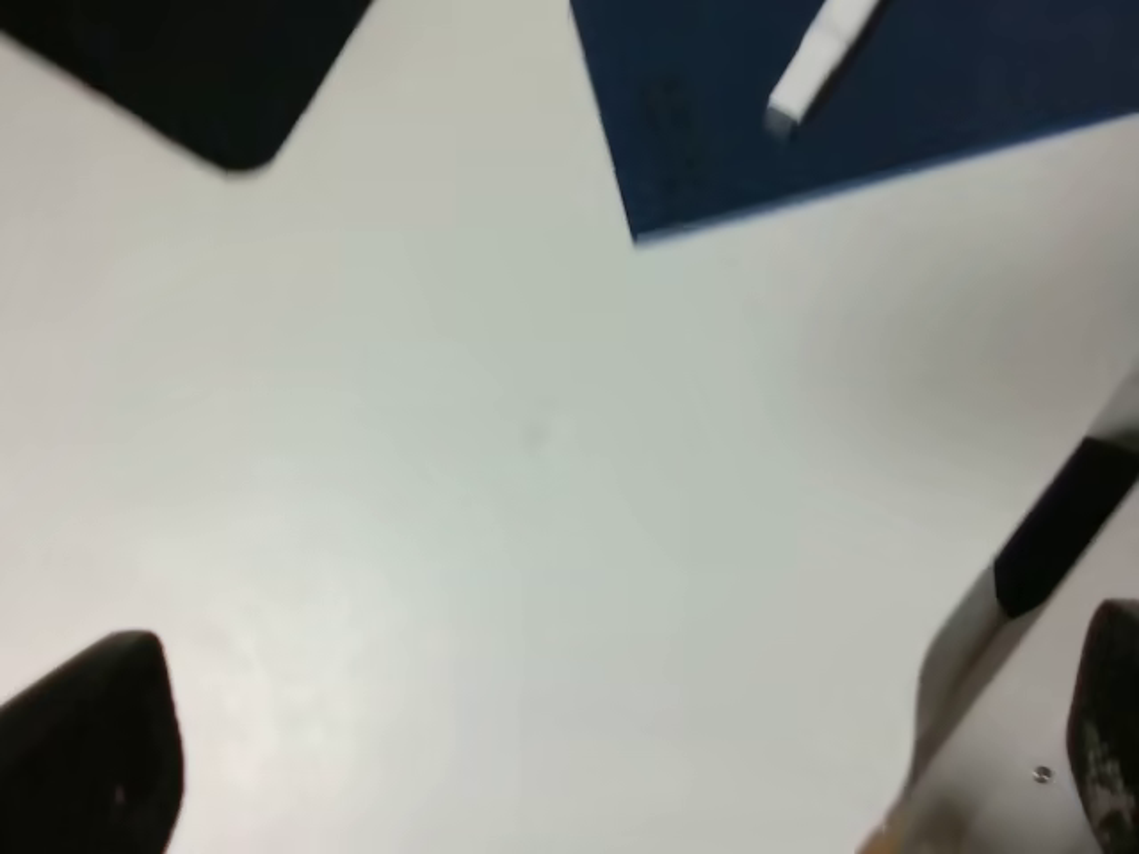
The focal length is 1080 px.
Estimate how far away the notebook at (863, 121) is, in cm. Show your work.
Physical size: about 18.2 cm
Edge pixels: (602, 121), (1102, 121)
Apparent size = 1102 - 602 = 500 px
Depth = focal length * physical size / apparent size = 1080 * 18.2 / 500 = 39.3 cm
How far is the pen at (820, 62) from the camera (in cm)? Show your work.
Physical size: about 1.5 cm
Edge pixels: (798, 48), (834, 71)
Apparent size = sqrt((834 - 798)^2 + (71 - 48)^2) = 43 px
Depth = focal length * physical size / apparent size = 1080 * 1.5 / 43 = 37.7 cm
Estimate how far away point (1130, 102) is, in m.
0.396
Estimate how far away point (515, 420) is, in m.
0.411
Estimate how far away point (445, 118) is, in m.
0.415
